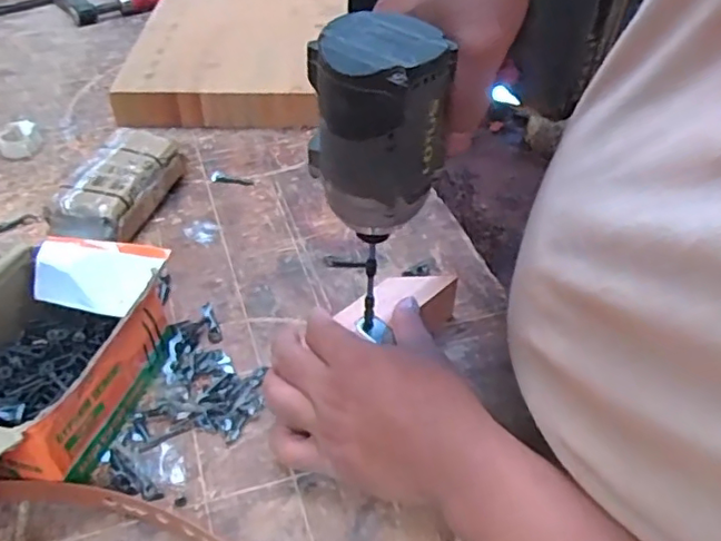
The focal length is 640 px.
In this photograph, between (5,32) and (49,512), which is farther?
(5,32)

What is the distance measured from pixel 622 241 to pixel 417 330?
0.186 meters

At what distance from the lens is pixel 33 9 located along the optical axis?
938 mm

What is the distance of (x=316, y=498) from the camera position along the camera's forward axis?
37.4cm

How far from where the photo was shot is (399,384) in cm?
34.1

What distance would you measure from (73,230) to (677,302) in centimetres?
47.3

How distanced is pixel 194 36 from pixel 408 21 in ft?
1.817

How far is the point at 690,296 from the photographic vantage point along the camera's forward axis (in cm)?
18.8

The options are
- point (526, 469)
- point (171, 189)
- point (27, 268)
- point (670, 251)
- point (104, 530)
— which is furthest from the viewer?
point (171, 189)

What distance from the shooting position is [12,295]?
42.3 cm

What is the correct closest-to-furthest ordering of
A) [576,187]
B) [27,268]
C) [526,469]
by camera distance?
1. [576,187]
2. [526,469]
3. [27,268]

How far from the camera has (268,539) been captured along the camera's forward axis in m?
0.355

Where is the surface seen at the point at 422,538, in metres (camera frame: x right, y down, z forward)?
(0.035, 0.150, 0.357)

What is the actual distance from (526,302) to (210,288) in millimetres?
273

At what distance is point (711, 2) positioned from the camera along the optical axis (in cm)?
20.9

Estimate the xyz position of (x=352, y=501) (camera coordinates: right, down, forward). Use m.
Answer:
(-0.005, 0.135, 0.373)

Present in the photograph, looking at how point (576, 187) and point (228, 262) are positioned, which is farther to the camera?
point (228, 262)

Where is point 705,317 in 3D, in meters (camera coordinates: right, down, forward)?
(0.099, 0.014, 0.183)

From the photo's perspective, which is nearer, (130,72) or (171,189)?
(171,189)

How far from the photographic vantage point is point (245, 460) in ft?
1.285

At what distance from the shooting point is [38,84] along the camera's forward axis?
0.771 metres

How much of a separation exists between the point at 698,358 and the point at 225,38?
708 mm

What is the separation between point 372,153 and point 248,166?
368 mm
